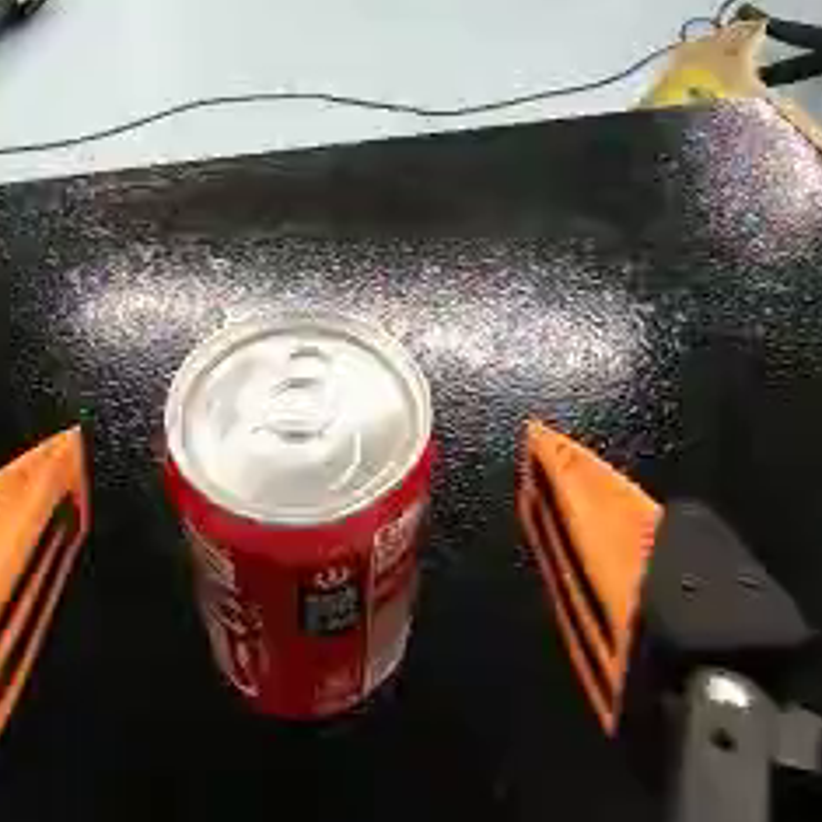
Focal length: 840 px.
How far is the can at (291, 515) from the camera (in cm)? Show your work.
Physical span ≈ 4.7 cm
Edge pixels: (180, 515), (421, 515)
Span in the image = 421 − 180 = 241 px
Depth = focal length × physical span / span in the image = 840 × 4.7 / 241 = 16.4 cm
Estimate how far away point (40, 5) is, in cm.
219.8
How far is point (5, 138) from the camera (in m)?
1.77
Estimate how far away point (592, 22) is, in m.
2.12
